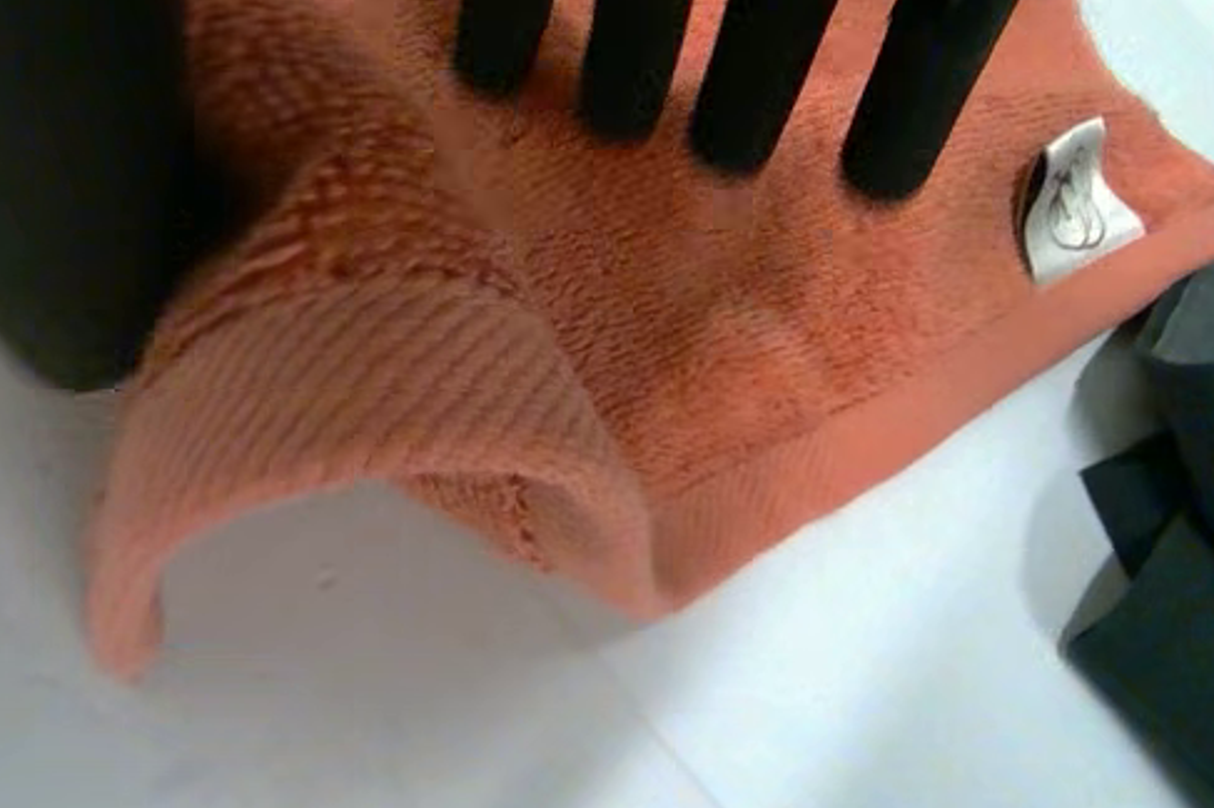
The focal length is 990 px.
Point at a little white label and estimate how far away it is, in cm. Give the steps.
Position in the image: (1075, 205)
Edge pixels: (1046, 146), (1091, 263)
Span in pixels = sqrt((1091 - 1046)**2 + (263 - 146)**2) = 125 px
Real span ~ 2.9 cm
Depth = focal length * real span / span in pixels = 990 * 2.9 / 125 = 23.0 cm
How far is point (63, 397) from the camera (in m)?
0.127
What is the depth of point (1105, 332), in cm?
23.3
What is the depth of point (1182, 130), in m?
0.306
